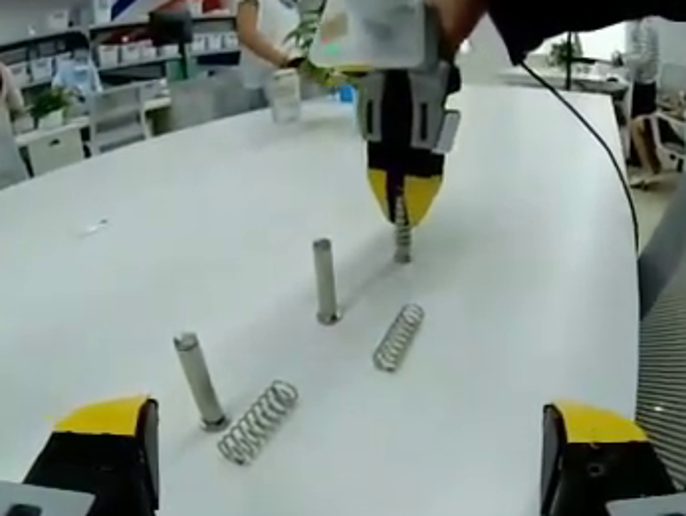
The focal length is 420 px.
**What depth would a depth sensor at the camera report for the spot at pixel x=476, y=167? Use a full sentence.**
The distance from the camera to the spot at pixel x=476, y=167 is 58.9 cm.

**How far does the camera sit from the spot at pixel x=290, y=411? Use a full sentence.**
Relative to the camera, the spot at pixel x=290, y=411 sits at a depth of 21.5 cm.

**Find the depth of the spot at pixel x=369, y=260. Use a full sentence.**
Relative to the camera, the spot at pixel x=369, y=260 sits at a depth of 36.1 cm.

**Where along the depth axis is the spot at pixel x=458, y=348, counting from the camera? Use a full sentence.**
Relative to the camera, the spot at pixel x=458, y=348 sits at a depth of 24.8 cm.

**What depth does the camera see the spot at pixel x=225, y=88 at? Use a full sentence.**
The distance between the camera and the spot at pixel x=225, y=88 comes out to 313.9 cm.

